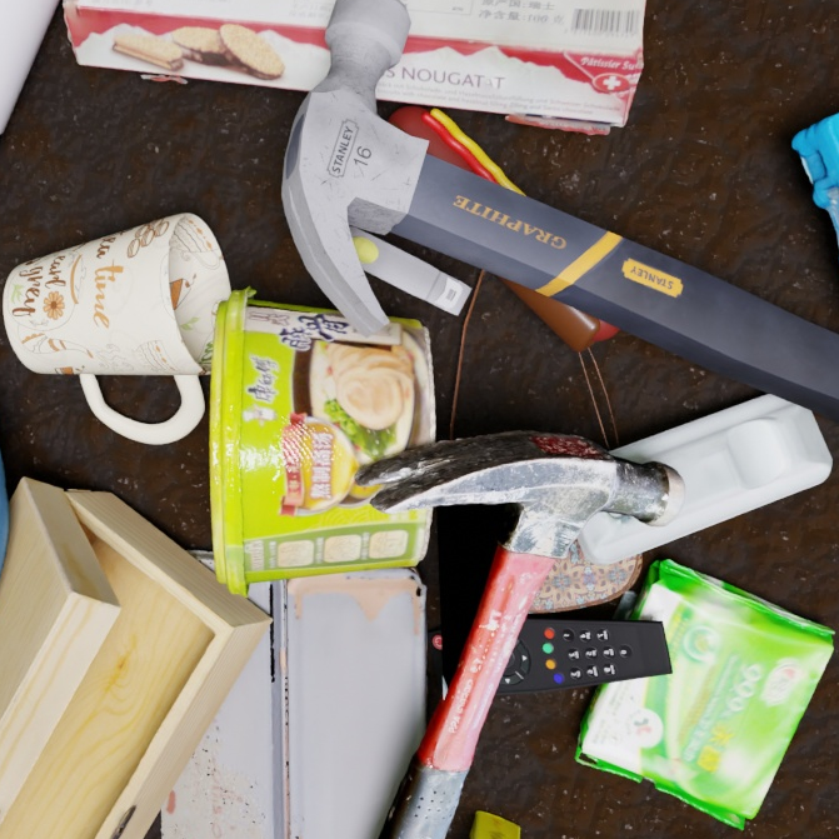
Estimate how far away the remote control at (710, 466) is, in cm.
54.7
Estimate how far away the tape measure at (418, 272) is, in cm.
56.6
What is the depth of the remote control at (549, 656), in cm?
57.8
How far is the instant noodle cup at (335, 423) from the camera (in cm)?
54.6
